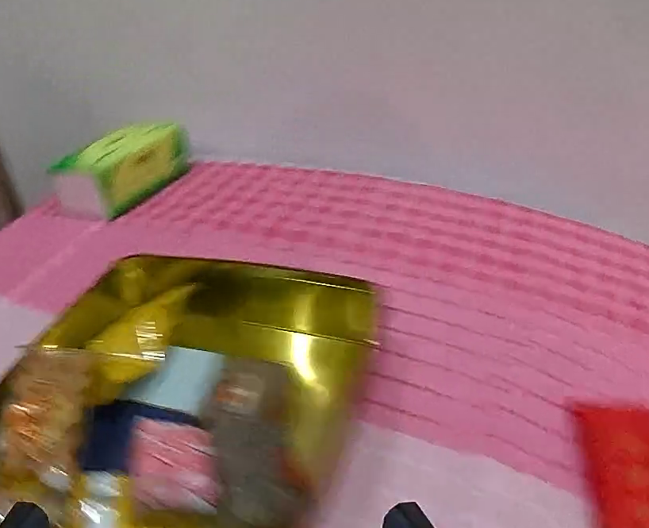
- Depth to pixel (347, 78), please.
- about 47.2 cm
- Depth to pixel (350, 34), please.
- about 44.5 cm
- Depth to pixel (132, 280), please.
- about 31.1 cm
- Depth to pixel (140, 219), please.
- about 47.1 cm
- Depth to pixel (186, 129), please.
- about 59.1 cm
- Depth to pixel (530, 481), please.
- about 21.1 cm
